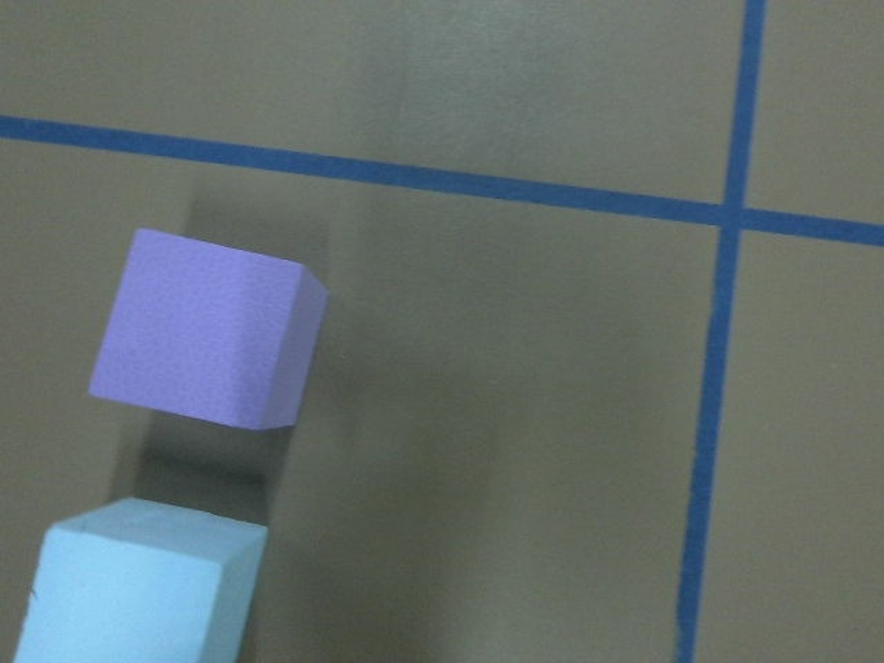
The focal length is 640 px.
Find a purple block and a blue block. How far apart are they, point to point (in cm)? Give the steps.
Purple block: at (209, 330), depth: about 22.0 cm
Blue block: at (140, 587), depth: about 21.2 cm
Gap across the image: about 8.8 cm
Depth gap = 22.0 - 21.2 = 0.8 cm
Distance = sqrt(gap across the image^2 + depth gap^2) = sqrt(8.8^2 + 0.8^2) = 8.8 cm
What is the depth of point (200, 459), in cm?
27.5
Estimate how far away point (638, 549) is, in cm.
27.5
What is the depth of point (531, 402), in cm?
28.0
